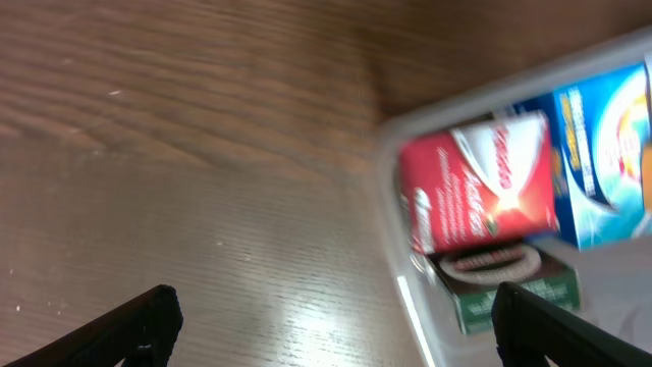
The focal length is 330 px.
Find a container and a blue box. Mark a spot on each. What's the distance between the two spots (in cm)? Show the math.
Container: pixel (614, 269), depth ≈ 23.3 cm
Blue box: pixel (596, 110), depth ≈ 19.2 cm
Offset in the image plane ≈ 11.4 cm
Depth offset = 23.3 − 19.2 = 4.1 cm
Straight-line distance = √(offset in the image plane² + depth offset²) = √(11.4² + 4.1²) = 12.1 cm
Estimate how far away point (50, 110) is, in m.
0.227
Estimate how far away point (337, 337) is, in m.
0.244
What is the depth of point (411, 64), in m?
0.220
